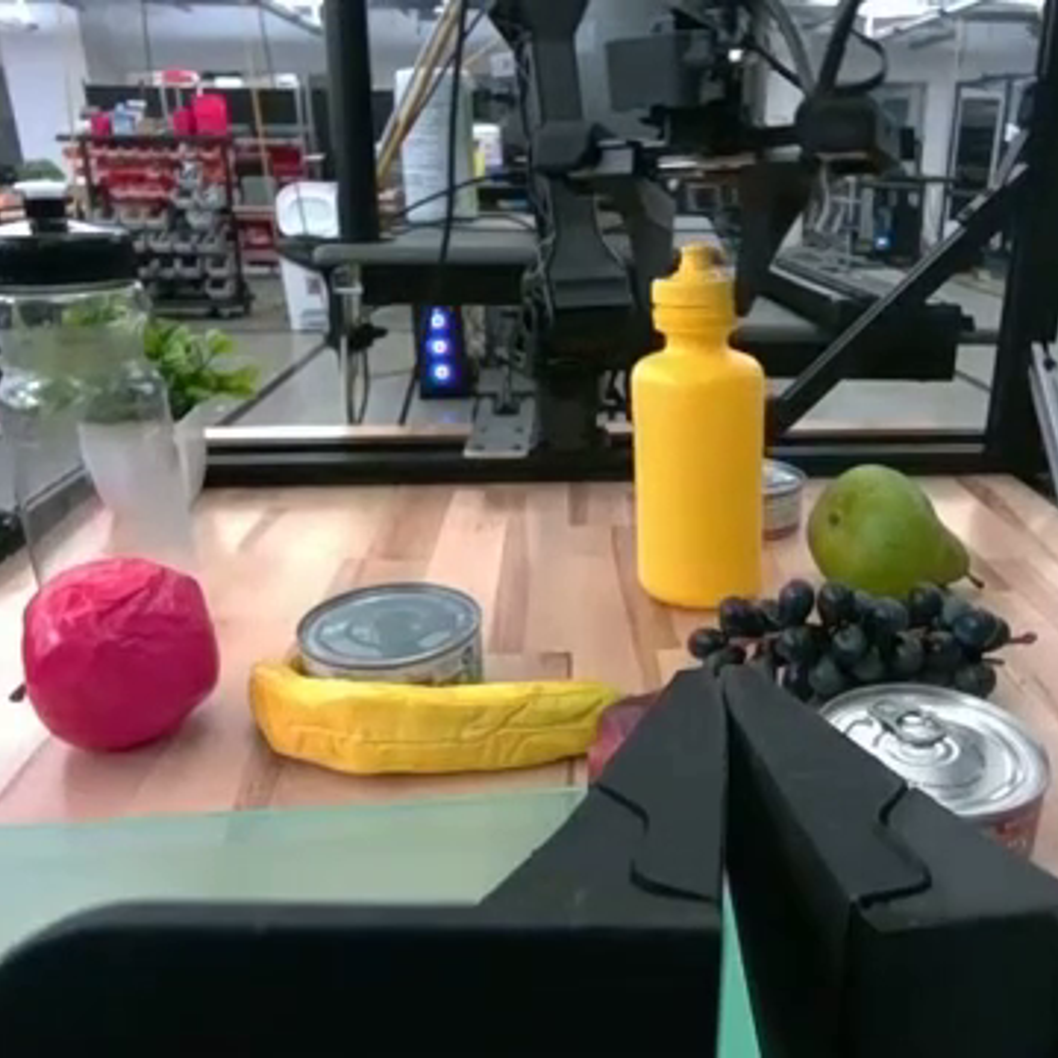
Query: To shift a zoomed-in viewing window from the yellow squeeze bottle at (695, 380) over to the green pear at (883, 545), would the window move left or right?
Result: Right.
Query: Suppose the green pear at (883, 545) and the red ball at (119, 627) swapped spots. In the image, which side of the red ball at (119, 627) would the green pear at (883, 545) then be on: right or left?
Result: Left.
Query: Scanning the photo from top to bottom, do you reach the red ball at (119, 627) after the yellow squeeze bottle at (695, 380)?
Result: Yes.
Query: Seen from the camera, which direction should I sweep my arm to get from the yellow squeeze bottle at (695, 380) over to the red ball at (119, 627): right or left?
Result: Left.
